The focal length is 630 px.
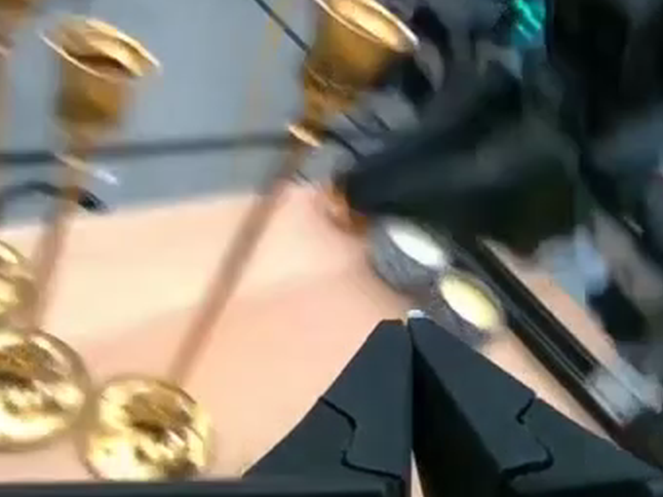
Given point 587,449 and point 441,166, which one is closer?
point 587,449

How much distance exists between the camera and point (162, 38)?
2802mm

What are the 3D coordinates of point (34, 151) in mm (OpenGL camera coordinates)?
(-897, 295, -1903)

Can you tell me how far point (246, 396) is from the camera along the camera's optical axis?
0.37m

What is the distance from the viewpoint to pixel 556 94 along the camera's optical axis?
247 mm

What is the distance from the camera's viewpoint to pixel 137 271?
0.40 meters

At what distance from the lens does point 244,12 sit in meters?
3.41

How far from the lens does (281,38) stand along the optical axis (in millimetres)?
3393

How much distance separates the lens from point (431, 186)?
0.767ft

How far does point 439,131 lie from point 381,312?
252 mm

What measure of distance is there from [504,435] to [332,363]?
1.187 feet

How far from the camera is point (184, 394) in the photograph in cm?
35.3

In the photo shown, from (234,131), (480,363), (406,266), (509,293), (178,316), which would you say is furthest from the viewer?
(234,131)

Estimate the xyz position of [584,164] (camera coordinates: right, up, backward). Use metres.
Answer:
(0.096, 0.032, -0.236)

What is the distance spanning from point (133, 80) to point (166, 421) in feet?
0.64

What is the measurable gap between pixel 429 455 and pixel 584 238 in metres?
0.18

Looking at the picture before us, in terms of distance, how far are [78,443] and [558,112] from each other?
0.27 metres

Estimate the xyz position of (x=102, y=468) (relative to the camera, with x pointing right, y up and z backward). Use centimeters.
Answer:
(-10.9, -10.5, -30.3)

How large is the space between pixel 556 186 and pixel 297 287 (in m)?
0.26

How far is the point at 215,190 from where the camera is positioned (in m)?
2.17

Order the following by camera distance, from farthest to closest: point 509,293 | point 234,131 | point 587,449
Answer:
point 234,131, point 509,293, point 587,449

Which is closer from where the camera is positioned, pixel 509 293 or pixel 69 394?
pixel 69 394

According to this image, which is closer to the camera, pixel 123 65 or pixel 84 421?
pixel 123 65
